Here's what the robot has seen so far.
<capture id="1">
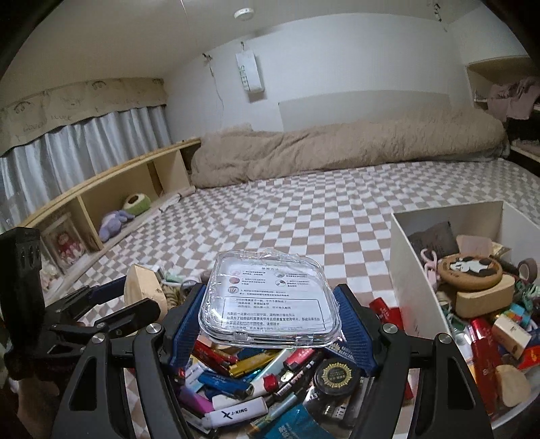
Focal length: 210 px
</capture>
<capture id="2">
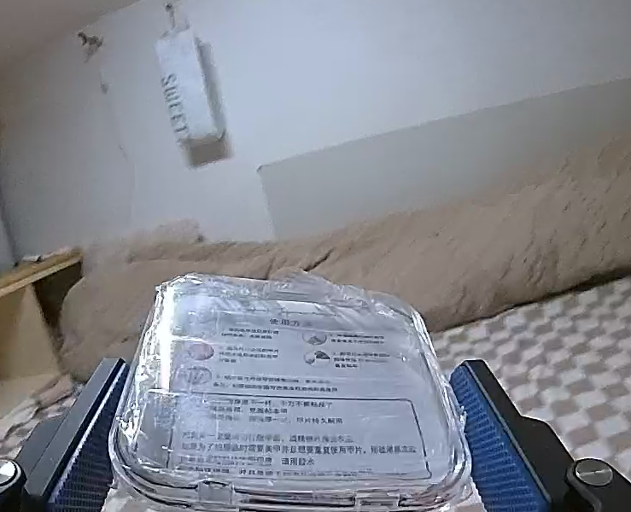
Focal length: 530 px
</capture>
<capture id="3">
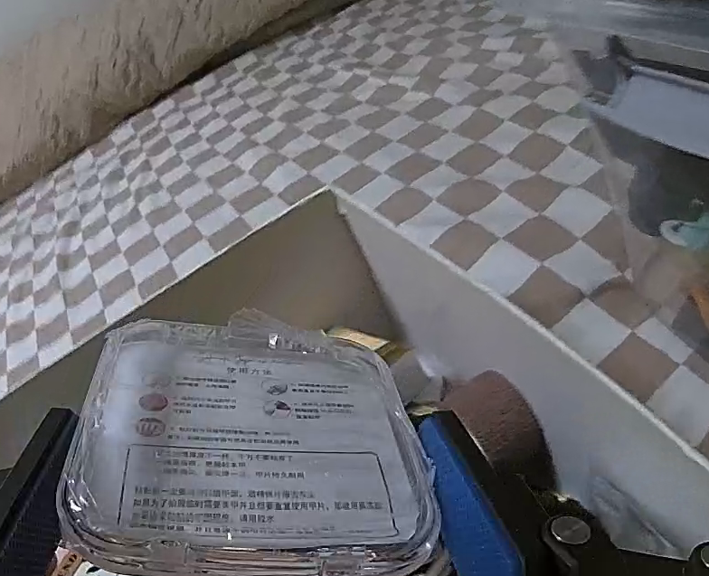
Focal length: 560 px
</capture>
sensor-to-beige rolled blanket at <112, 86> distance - 789 mm
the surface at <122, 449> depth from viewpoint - 96 mm
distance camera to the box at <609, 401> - 149 mm
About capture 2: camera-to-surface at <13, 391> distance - 1154 mm
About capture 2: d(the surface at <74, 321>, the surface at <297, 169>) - 691 mm
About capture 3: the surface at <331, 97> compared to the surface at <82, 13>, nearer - the surface at <331, 97>
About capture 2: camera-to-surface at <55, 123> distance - 1434 mm
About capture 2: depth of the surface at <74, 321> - 1220 mm
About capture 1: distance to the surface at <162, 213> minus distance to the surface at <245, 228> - 297 mm
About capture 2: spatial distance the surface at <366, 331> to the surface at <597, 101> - 1335 mm
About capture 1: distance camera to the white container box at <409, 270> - 198 mm
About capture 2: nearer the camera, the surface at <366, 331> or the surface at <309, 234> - the surface at <366, 331>
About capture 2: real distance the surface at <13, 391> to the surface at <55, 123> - 804 mm
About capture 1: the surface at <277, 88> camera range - 1060 mm
